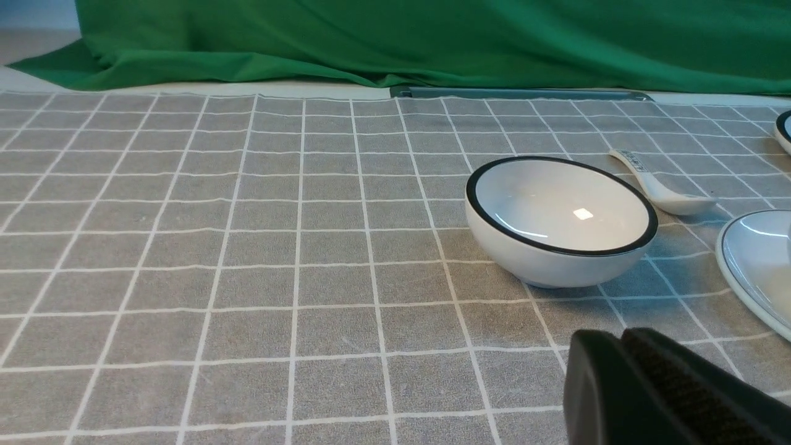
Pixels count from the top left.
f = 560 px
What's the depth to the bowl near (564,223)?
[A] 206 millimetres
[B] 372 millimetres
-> [B]
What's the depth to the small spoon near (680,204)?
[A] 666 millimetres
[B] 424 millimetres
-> [B]
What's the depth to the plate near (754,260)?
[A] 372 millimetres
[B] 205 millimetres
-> [A]
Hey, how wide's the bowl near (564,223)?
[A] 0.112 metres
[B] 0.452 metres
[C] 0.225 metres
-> [A]
